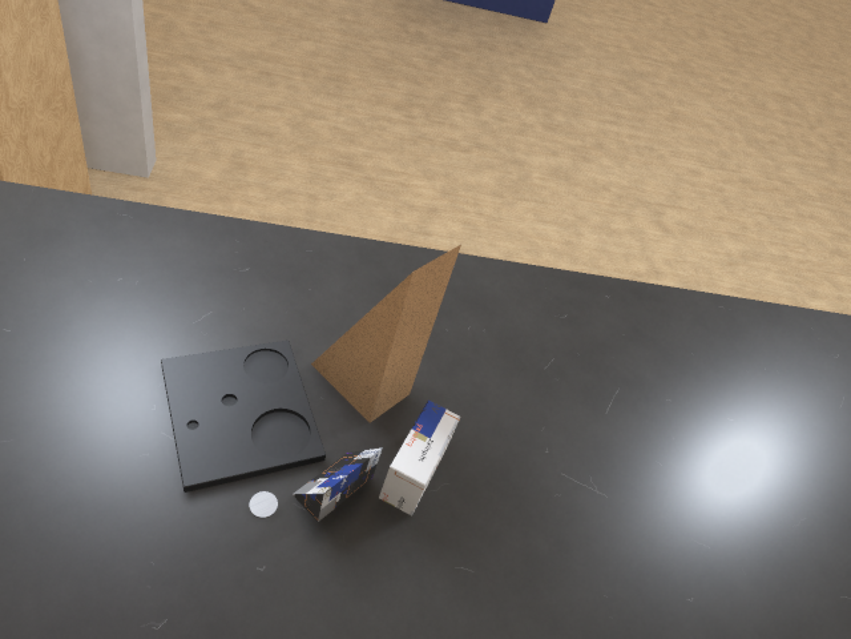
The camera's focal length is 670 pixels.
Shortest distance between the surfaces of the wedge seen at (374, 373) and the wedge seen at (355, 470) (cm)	3.7 centimeters
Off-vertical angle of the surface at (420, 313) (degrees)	0 degrees
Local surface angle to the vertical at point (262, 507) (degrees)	90 degrees
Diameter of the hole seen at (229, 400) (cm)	1.3 centimeters
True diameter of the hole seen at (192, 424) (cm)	0.9 centimeters
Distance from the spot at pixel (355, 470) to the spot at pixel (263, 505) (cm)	7.9 centimeters
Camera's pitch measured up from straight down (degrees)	44 degrees
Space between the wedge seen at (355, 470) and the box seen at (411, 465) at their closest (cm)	1.3 centimeters
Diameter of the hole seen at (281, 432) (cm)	4.9 centimeters
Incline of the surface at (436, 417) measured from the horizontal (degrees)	0 degrees
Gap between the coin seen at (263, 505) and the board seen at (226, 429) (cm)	1.5 centimeters
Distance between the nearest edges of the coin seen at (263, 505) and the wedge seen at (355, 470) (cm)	1.3 centimeters
